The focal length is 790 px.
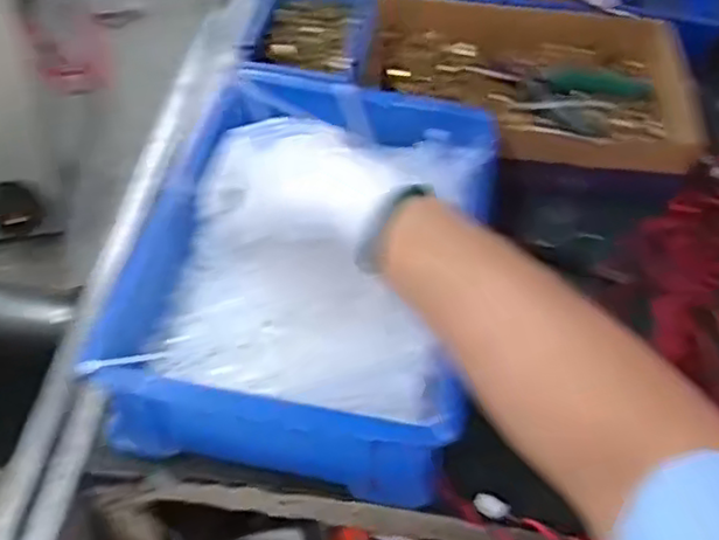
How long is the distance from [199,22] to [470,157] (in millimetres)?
363

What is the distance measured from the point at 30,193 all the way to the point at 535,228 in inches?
15.33

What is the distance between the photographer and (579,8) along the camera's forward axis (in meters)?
0.730

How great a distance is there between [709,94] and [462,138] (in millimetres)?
310

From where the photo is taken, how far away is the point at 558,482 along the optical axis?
15.05 inches

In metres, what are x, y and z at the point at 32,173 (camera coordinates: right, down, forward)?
(-0.233, -0.069, 0.549)

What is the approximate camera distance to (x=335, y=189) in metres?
0.430

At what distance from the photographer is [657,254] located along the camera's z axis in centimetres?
61.3

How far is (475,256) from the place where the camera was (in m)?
0.386

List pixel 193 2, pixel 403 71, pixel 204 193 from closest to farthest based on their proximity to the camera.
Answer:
1. pixel 204 193
2. pixel 403 71
3. pixel 193 2

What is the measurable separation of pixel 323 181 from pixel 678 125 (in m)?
0.393

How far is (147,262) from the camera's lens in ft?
1.718

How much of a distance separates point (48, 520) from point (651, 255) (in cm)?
46.3

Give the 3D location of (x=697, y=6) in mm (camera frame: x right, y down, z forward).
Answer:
(313, -245, 753)

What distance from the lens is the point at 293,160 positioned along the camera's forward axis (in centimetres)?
44.9

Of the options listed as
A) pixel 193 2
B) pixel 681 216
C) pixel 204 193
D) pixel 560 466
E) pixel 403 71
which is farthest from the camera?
pixel 193 2

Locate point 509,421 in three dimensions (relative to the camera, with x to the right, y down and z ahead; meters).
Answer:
(0.074, 0.074, 0.393)

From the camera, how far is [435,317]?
40.7cm

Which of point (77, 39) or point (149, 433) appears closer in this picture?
point (149, 433)

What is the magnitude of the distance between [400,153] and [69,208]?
294mm

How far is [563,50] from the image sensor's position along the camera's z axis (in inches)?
28.99

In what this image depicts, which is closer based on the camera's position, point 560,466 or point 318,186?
point 560,466

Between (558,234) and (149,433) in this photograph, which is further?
(558,234)
